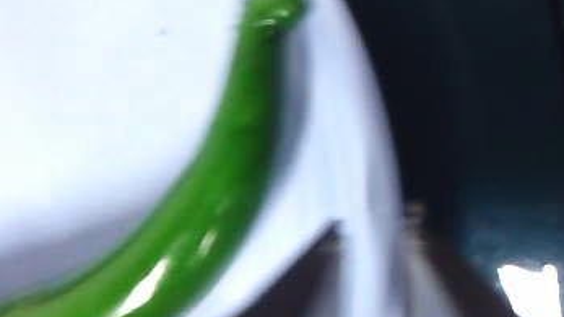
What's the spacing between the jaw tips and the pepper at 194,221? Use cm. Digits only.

4.1

